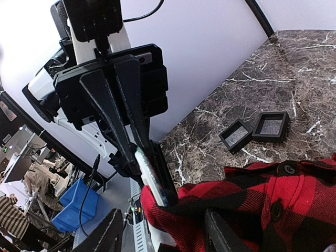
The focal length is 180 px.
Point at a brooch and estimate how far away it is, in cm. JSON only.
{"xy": [152, 178], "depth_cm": 8.7}
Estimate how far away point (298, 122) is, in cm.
29.5
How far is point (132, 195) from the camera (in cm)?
54.0
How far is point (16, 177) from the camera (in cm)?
72.1
